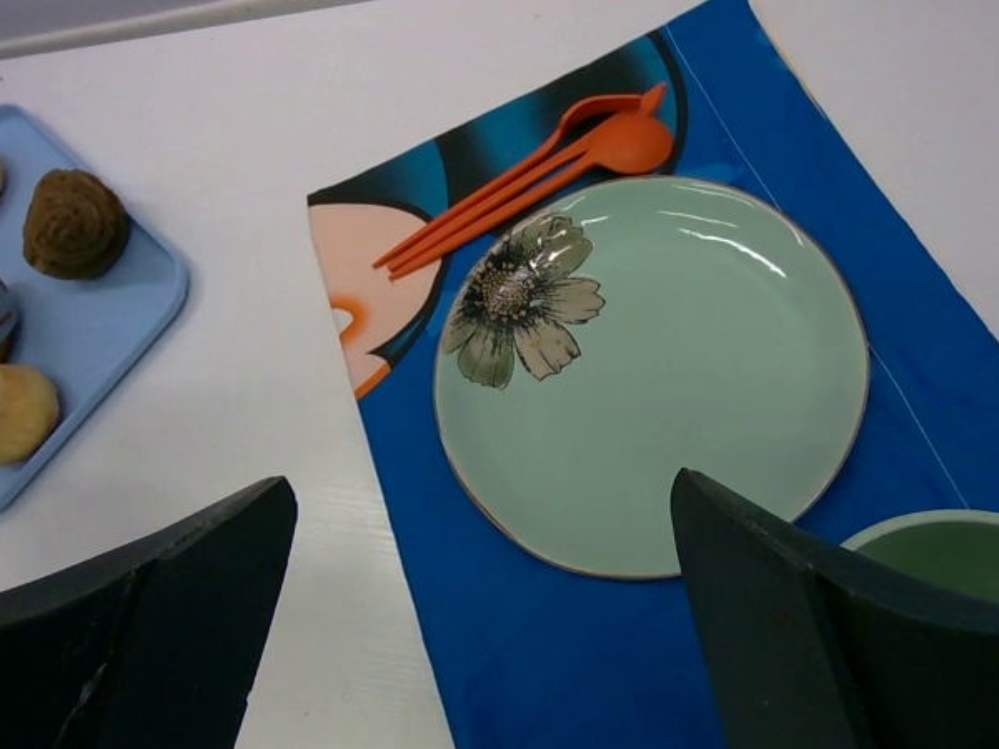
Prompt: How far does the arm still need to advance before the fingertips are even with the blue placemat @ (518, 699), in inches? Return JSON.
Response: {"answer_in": 0.2}

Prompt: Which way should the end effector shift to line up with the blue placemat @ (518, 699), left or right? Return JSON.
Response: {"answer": "right"}

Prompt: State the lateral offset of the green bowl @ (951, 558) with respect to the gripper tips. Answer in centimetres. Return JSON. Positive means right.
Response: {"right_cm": 13.0}

